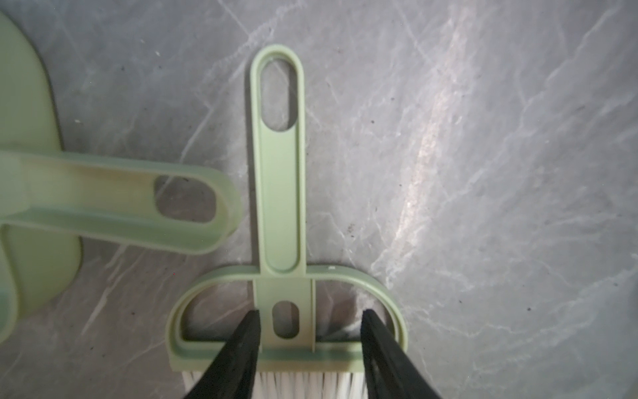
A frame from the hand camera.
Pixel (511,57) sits 3 inches from the camera.
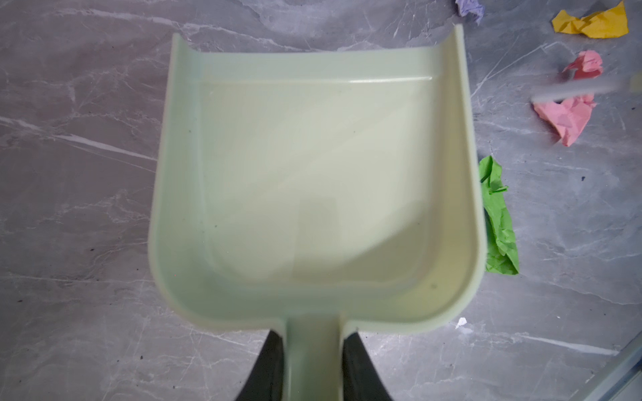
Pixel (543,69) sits 10 inches from the camera.
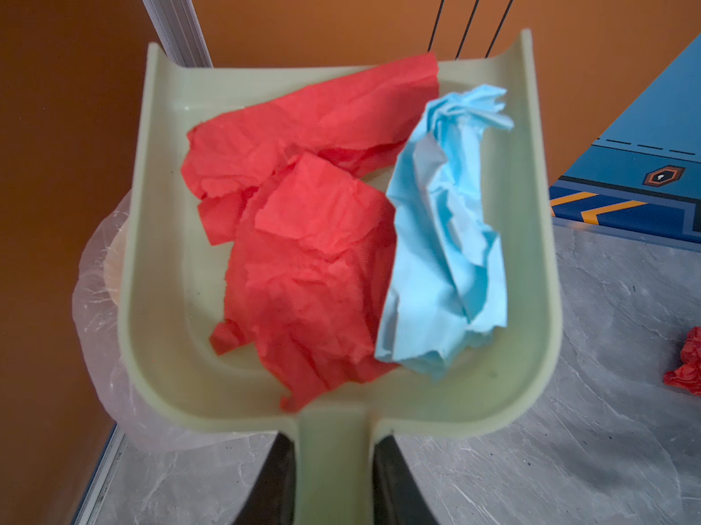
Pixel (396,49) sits 15 inches from the camera.
